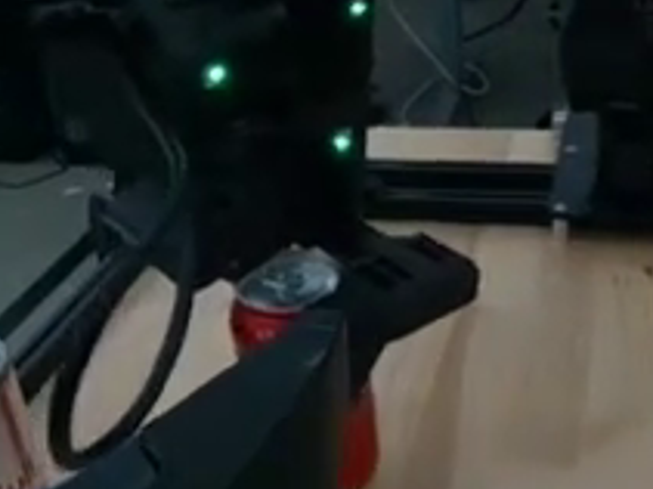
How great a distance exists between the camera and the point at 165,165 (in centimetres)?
37.3

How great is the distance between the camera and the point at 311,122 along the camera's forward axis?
40.6cm

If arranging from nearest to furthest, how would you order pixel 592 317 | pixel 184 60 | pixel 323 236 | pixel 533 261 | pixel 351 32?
pixel 184 60 < pixel 351 32 < pixel 323 236 < pixel 592 317 < pixel 533 261

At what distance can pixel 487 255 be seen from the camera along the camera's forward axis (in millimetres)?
739

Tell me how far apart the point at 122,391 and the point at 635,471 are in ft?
1.045

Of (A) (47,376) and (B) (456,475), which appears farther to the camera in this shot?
(A) (47,376)

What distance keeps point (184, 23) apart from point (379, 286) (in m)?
0.135

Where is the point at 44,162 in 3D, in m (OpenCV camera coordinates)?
(-0.849, -0.255, 3.170)

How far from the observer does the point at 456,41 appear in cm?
301.5

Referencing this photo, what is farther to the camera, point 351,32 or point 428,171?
point 428,171

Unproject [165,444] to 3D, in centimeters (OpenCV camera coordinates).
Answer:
(-1.2, 1.5, 7.6)

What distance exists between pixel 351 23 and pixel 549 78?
2796mm

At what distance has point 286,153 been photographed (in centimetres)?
40.5

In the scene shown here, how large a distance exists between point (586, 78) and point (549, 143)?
0.607 ft

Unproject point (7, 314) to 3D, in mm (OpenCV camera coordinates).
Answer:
(-714, 154, 2383)

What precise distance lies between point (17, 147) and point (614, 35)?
109.46 inches

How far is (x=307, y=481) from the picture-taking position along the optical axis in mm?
88

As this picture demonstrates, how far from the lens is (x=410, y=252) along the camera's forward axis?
436 mm

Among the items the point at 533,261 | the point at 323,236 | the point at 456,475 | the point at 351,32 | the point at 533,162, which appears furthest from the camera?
the point at 533,162

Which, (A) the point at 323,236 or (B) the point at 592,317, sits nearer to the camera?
(A) the point at 323,236

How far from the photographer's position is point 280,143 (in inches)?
15.70

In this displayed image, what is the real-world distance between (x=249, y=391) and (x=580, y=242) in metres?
0.678

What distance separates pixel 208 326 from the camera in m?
0.702
